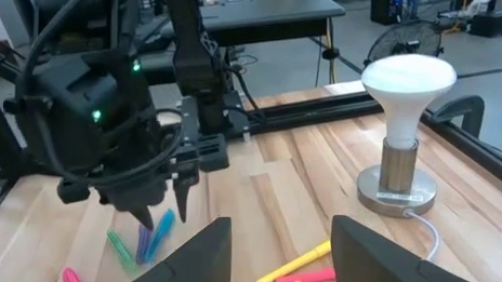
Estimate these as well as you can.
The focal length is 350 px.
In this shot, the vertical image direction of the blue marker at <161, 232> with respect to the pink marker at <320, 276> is up.
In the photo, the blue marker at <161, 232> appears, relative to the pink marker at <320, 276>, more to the left.
